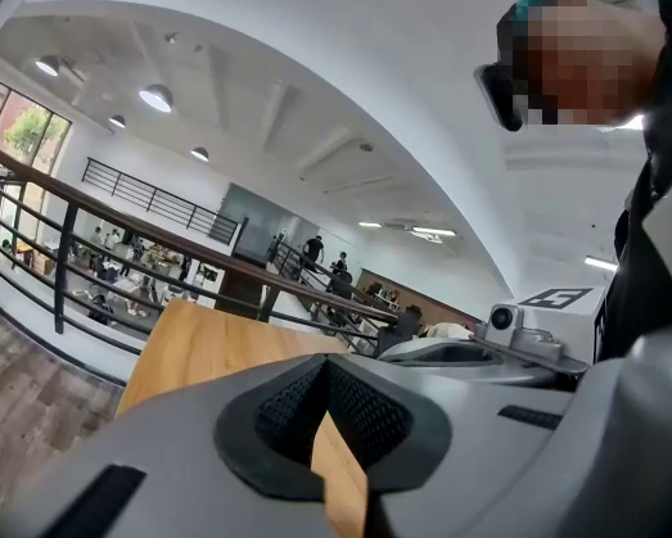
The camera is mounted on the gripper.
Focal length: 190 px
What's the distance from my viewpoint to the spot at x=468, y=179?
Approximately 1.52 m.
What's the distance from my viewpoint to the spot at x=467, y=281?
Approximately 4.02 m.
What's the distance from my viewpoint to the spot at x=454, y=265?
Approximately 4.30 m.
